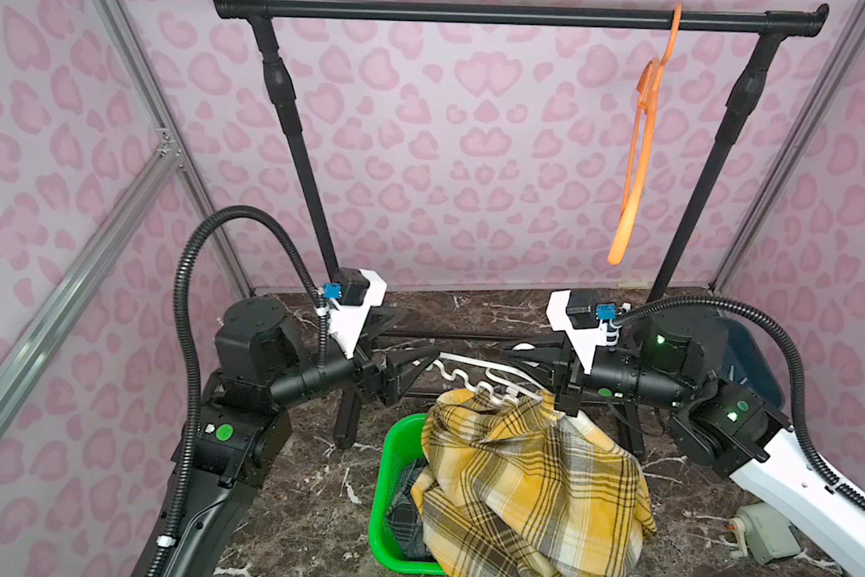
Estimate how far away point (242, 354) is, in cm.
44.4
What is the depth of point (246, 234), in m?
1.16
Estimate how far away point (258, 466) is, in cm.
46.0
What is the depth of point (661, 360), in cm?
48.9
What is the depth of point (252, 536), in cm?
86.3
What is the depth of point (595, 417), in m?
1.00
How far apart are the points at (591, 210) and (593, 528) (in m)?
0.71
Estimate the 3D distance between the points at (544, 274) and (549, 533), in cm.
72.1
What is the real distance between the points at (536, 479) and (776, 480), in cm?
33.4
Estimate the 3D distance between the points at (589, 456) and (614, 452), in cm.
3.2
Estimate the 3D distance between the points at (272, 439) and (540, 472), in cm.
39.5
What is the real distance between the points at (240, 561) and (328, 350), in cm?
52.4
